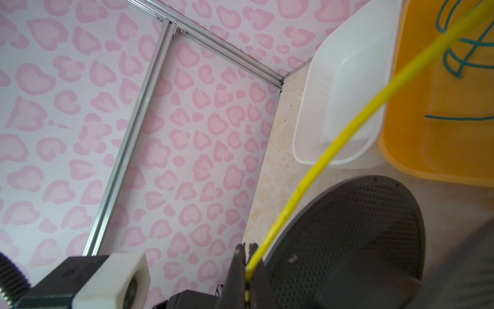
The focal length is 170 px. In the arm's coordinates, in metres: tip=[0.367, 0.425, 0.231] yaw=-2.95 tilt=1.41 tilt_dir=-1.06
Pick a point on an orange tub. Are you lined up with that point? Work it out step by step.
Orange tub: at (436, 149)
Where the gripper would land, going straight down: (347, 270)
Error right in the picture ≈ 0.070 m
Error up in the picture ≈ 0.111 m
Picture right, in the arm's axes = (cos(yaw), sin(yaw)) = (cos(-2.95), sin(-2.95)) = (-0.982, -0.190)
Picture up, in the arm's axes = (-sin(yaw), cos(yaw)) = (0.190, -0.982)
Move = error right × picture right + error up × picture up = 0.070 × (-0.982, -0.190) + 0.111 × (0.190, -0.982) = (-0.048, -0.122) m
Target = tip + move = (0.367, 0.425) + (-0.048, -0.122) = (0.319, 0.303) m
Distance to move = √((-0.048)² + (-0.122)²) = 0.131 m
Lined up (within 0.02 m)? 0.131 ≥ 0.02, so no
